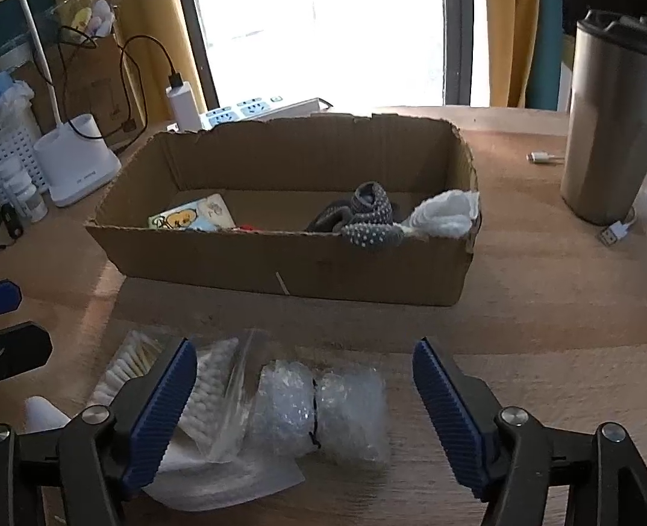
**Question:** Locate a cartoon tissue packet with one point.
**Answer:** (188, 215)

**Question:** Give the depth of the swab bag relative to the camera. No need to be exact.
**Answer:** 17 cm

**Question:** Which is the more distant of the white desk lamp and point (98, 434)?
**Answer:** The white desk lamp

**Question:** distance point (338, 9) and point (587, 329)
No need to be exact.
**Answer:** 119 cm

**Question:** Based on this photo, what's the distance between point (72, 234) and point (302, 403)? No need to be exact.
**Answer:** 32 cm

